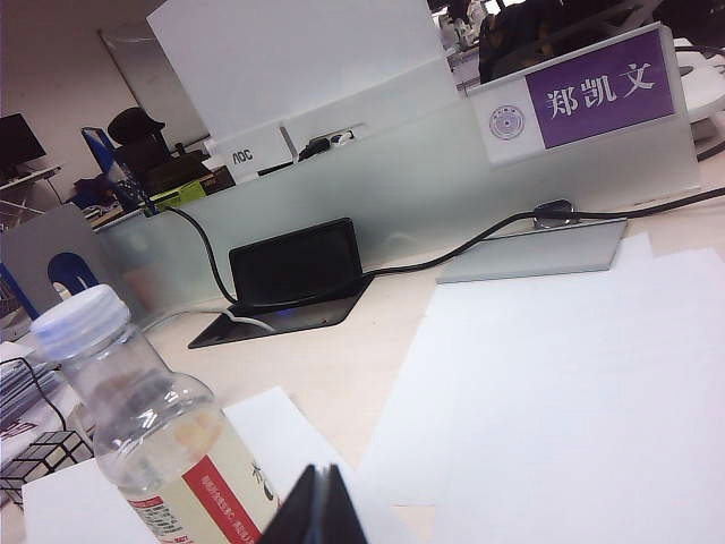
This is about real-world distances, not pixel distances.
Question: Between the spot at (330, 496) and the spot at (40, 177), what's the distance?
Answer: 13.2 feet.

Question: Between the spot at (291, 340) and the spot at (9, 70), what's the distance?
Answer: 13.0 feet.

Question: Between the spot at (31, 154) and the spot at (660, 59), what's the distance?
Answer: 12.7 feet.

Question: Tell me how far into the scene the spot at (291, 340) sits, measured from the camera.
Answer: 2.0 feet.

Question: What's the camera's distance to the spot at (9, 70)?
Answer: 11.3 feet.

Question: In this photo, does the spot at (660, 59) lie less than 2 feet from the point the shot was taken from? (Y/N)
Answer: Y.

